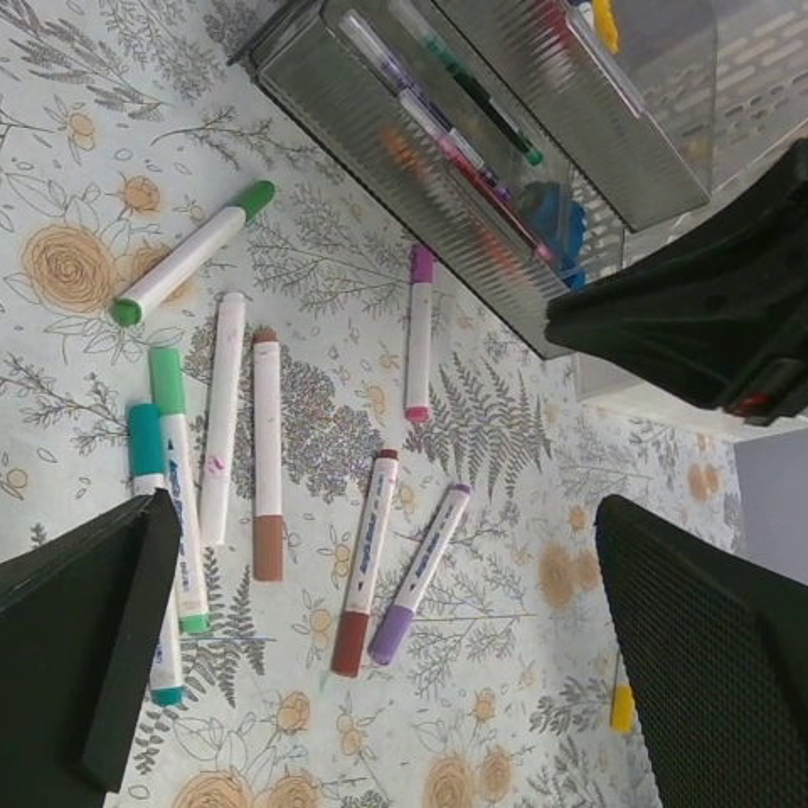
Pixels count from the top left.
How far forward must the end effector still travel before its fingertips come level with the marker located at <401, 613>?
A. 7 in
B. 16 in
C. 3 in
C
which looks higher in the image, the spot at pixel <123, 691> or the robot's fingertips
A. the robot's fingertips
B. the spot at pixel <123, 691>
A
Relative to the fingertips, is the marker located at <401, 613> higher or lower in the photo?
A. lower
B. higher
A
